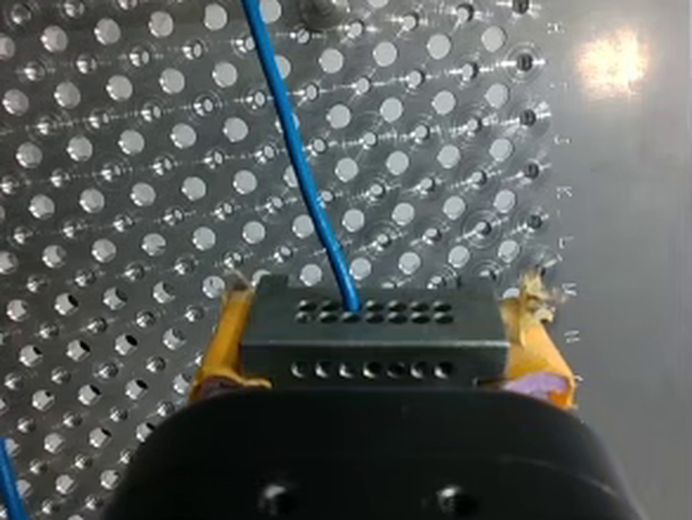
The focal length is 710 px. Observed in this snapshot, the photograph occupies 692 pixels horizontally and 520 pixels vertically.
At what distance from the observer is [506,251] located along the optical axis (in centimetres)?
28.0

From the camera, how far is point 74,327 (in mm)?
294

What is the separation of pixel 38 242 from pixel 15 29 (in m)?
0.080

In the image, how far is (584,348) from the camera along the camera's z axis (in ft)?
0.945

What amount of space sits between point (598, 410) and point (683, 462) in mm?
45

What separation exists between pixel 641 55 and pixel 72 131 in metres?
0.215

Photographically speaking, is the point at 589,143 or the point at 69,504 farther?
the point at 69,504

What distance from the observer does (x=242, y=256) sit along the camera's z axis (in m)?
0.285

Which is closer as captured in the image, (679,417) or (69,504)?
(679,417)

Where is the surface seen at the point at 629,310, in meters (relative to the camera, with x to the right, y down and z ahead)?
(0.115, 0.021, 0.283)

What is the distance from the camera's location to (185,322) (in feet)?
0.957

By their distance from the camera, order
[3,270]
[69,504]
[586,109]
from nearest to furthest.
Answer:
[586,109], [3,270], [69,504]

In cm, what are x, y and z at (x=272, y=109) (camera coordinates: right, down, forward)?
(-2.8, -5.7, 27.0)

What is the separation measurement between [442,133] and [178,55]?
10.3 cm

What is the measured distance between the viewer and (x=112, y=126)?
0.899ft

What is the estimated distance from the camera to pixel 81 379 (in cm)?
29.9

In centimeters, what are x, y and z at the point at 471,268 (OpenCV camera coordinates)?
(5.0, 0.3, 28.2)

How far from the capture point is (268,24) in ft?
0.863

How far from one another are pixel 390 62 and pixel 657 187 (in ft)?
0.373

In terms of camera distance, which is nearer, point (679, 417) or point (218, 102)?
point (218, 102)

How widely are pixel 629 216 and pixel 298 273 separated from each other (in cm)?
13.2

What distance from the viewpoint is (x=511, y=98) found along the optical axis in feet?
0.871

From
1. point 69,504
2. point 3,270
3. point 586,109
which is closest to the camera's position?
point 586,109
